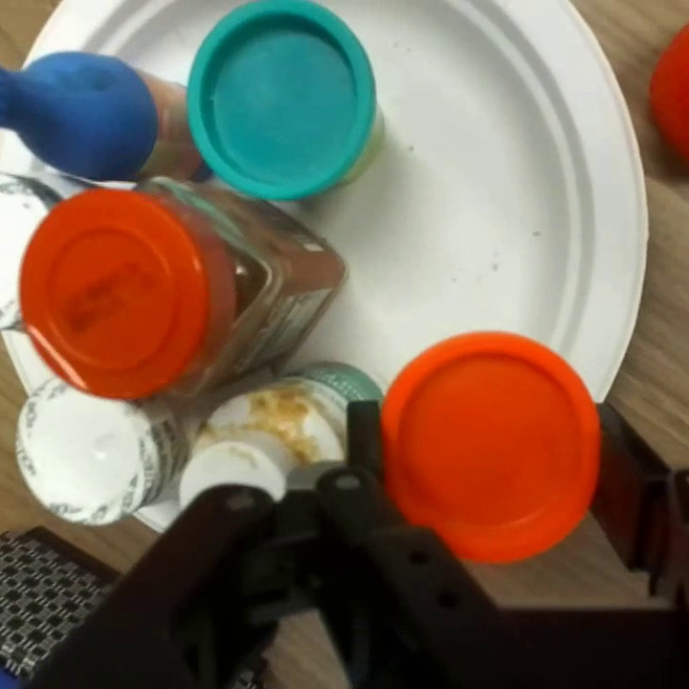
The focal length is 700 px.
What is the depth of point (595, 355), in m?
0.211
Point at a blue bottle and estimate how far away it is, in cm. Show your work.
Pixel: (88, 116)
Endpoints: (59, 169), (72, 52)
Size in pixels = √((72 − 59)² + (169 − 52)²) = 118 px
Physical size ≈ 2.9 cm
Depth = focal length × physical size ÷ size in pixels = 700 × 2.9 ÷ 118 = 17.2 cm
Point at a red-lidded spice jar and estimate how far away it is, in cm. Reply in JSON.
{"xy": [116, 292], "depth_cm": 14.2}
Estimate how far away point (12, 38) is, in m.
0.259
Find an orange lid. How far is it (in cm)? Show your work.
Pixel: (489, 446)
Endpoints: (492, 332), (492, 562)
Size in pixels = 562 − 332 = 230 px
Physical size ≈ 5.1 cm
Depth = focal length × physical size ÷ size in pixels = 700 × 5.1 ÷ 230 = 15.5 cm
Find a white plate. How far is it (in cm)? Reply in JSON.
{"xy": [495, 182], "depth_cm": 22.6}
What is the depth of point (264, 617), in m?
0.117
